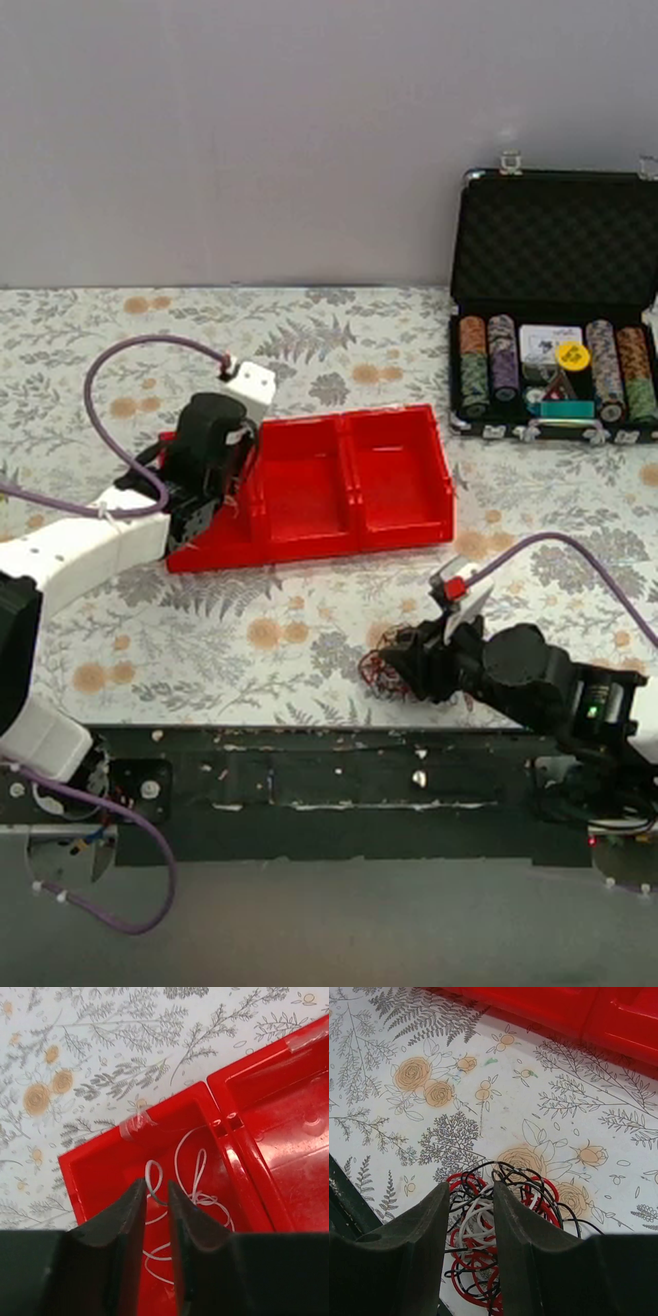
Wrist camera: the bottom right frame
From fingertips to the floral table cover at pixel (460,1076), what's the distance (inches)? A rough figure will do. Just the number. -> 5
